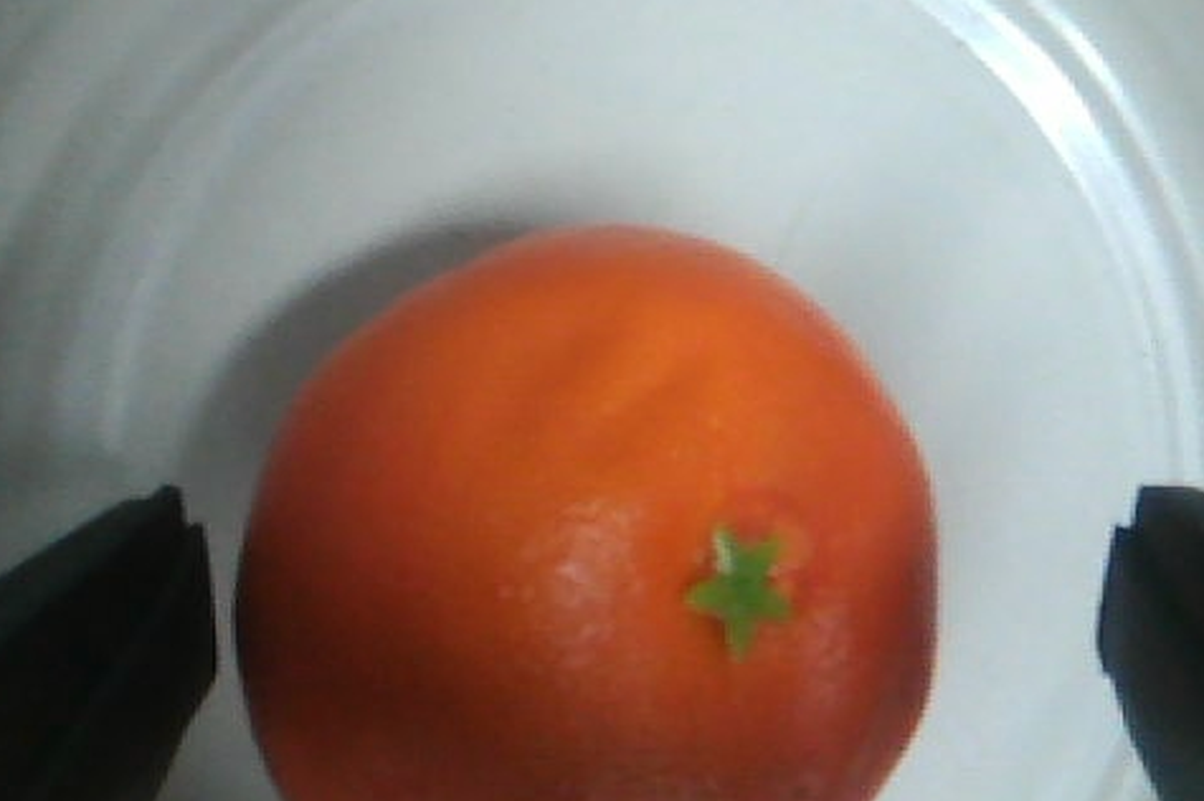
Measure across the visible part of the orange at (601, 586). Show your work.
Real size ≈ 6.5 cm
Edge pixels: (239, 586), (931, 586)
Size in the image = 931 − 239 = 692 px
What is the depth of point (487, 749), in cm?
10.2
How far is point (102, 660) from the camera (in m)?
0.084
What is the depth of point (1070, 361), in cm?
19.1
